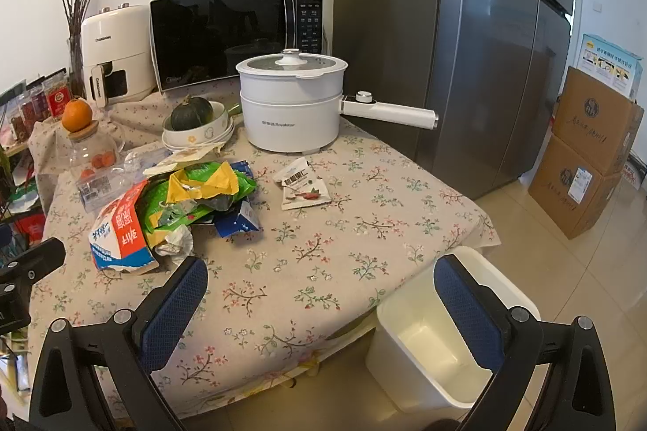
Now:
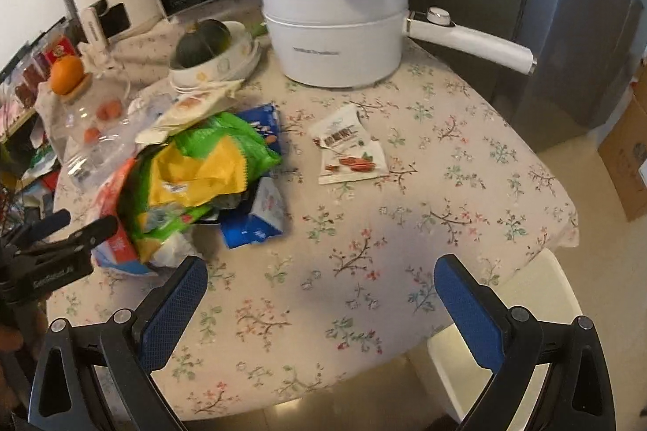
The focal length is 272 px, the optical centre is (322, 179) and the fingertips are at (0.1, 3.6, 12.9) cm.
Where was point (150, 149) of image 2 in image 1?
[158, 178]
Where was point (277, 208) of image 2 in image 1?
[254, 219]
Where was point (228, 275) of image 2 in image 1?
[215, 268]
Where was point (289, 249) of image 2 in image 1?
[262, 248]
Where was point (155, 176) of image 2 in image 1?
[173, 184]
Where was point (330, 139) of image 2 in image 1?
[288, 181]
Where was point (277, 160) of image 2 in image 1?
[255, 188]
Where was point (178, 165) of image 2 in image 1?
[188, 181]
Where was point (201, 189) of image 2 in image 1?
[210, 189]
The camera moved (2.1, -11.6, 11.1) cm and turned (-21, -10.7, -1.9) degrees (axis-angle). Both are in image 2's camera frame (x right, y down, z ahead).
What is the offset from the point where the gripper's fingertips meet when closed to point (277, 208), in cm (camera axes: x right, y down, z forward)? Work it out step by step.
Same point in image 1: (254, 219)
Lens distortion: small
Without the rotation = (254, 219) rotated by (21, 10.7, 1.9) degrees = (306, 117)
Parallax in y = 117 - 208 = -91 px
Pixels from centre = 117 - 179 = -62 px
Depth = (focal length × move down - pixels from centre × move ahead) / parallax = (272 × (-11.6) - (-62) × 11.1) / (-91) = (-3155.2 - (-688.2)) / (-91) = -2467 / (-91) = 27.1 cm
Right of the camera = (x - centre x) × depth / focal length = (277 - 322) × 27.1 / 272 = -4.5 cm
Down from the camera = (y - centre y) × depth / focal length = (208 - 179) × 27.1 / 272 = 2.9 cm
From the fingertips = (right, down, depth) - fingertips = (-4.5, 2.9, 27.1) - (0.1, 3.6, 12.9) = (-4.6, -0.7, 14.2) cm
Between the fingers? no
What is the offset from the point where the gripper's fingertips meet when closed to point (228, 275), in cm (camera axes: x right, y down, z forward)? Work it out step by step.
Same point in image 1: (215, 268)
Lens distortion: large, but it has little effect on this depth
Without the rotation = (215, 268) rotated by (21, 10.7, 1.9) degrees = (273, 161)
Parallax in y = 161 - 275 = -114 px
Pixels from centre = 161 - 179 = -18 px
Depth = (focal length × move down - pixels from centre × move ahead) / parallax = (272 × (-11.6) - (-18) × 11.1) / (-114) = (-3155.2 - (-199.8)) / (-114) = -2955.4 / (-114) = 25.9 cm
Right of the camera ≈ -9.8 cm
Down from the camera ≈ 10.0 cm
From the fingertips = (right, down, depth) - fingertips = (-9.8, 10.0, 25.9) - (0.1, 3.6, 12.9) = (-9.9, 6.4, 13.0) cm
Between the fingers? no
